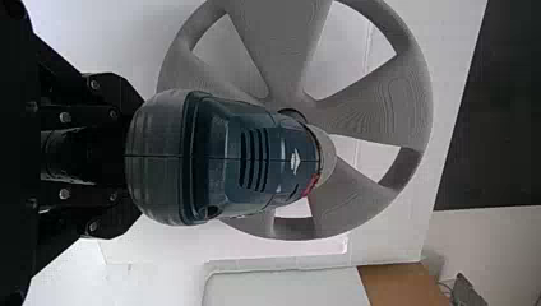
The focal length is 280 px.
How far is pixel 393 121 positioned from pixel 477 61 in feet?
3.180

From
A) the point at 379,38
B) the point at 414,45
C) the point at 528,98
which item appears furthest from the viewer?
the point at 528,98

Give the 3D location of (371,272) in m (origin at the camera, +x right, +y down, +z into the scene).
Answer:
(0.463, 0.532, 1.241)

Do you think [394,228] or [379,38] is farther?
[394,228]

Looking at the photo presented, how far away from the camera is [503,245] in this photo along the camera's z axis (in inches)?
53.89

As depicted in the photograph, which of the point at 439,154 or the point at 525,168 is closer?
the point at 439,154

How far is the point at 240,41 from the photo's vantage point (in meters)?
0.309

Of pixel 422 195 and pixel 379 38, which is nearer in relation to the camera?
pixel 379 38

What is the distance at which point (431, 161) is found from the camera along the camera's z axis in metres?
1.061

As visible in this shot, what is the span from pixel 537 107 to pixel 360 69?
116.5 cm

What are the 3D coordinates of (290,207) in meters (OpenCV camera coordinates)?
(0.031, 0.078, 0.411)

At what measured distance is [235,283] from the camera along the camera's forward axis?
1188 millimetres

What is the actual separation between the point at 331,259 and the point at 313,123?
1.081m

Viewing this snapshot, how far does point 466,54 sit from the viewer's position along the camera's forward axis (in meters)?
0.909

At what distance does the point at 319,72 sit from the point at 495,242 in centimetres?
156.8

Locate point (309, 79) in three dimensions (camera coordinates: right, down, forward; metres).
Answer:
(0.050, -0.095, 0.346)

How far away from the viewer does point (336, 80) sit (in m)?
0.349

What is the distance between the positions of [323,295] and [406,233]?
17.57 inches

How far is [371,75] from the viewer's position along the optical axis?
0.267 metres

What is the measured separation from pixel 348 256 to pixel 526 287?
1.128 m

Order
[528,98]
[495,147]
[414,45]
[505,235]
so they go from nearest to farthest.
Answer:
1. [414,45]
2. [528,98]
3. [495,147]
4. [505,235]

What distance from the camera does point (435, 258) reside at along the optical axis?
4.530 feet

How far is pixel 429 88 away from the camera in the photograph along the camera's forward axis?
0.262m
